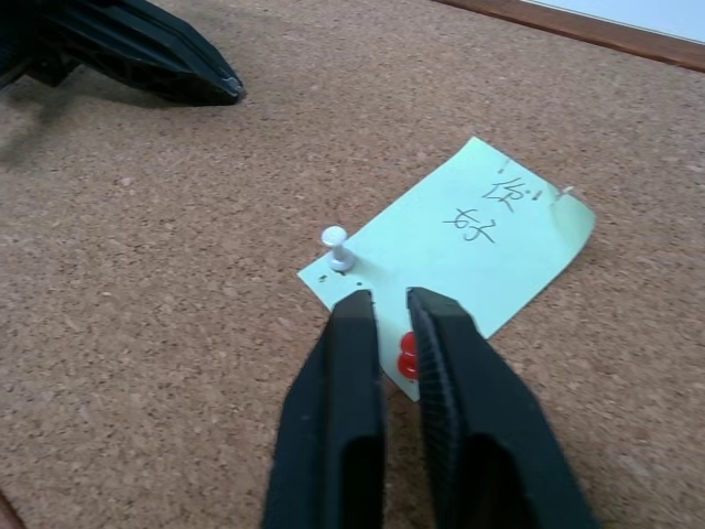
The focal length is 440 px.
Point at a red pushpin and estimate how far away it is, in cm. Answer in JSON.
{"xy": [404, 357], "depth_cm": 10.7}
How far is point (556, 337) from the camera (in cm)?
11.2
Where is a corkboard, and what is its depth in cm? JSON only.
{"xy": [160, 225], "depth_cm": 14.3}
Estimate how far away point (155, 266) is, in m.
0.134
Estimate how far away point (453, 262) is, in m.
0.128
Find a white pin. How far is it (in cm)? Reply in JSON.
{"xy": [342, 259], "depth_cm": 12.5}
